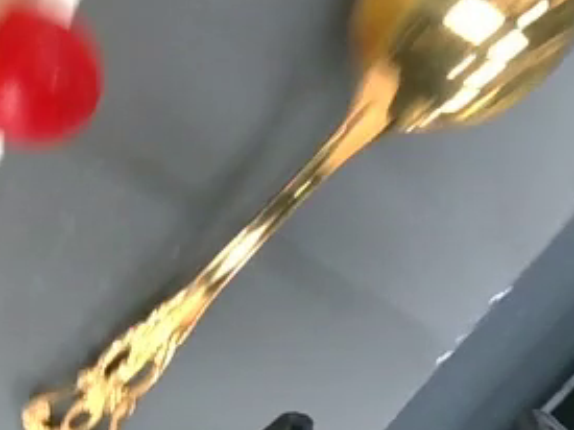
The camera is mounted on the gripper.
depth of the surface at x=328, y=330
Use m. 0.174
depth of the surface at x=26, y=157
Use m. 0.161
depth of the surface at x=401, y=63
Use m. 0.138
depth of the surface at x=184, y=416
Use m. 0.183
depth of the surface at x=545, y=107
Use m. 0.153
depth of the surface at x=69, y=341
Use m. 0.176
